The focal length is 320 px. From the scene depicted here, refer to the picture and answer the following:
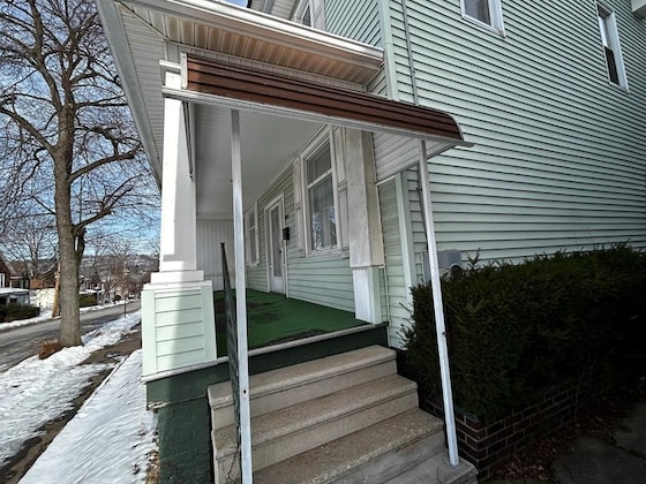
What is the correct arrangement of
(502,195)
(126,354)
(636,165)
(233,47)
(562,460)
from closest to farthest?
(562,460)
(233,47)
(502,195)
(636,165)
(126,354)

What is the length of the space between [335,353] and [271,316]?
1478mm

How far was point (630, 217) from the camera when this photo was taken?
5.73 metres

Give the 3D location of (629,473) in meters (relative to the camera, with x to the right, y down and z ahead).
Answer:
(2.28, 1.72, 2.30)

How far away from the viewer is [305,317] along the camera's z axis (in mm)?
4140

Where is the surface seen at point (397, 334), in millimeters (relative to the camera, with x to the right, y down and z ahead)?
(800, 984, 3401)

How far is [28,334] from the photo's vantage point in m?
16.6

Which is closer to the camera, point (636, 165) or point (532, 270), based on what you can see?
point (532, 270)

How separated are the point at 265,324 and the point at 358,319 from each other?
111cm

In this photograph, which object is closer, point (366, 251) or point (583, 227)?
point (366, 251)

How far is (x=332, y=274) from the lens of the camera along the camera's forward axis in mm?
4751

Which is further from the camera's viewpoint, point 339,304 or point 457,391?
point 339,304

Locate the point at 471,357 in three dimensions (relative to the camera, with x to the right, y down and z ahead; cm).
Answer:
(114, 89, 242)

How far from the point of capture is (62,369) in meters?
9.20

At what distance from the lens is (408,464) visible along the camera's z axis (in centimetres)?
238

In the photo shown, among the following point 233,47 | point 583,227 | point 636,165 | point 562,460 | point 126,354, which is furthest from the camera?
point 126,354

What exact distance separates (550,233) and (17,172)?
50.1ft

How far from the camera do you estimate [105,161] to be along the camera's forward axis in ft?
39.5

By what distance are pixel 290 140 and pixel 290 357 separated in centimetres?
312

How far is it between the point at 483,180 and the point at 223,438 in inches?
157

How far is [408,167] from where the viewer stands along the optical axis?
3.14m

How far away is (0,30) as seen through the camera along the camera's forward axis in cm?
1011

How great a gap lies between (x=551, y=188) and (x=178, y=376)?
548 cm
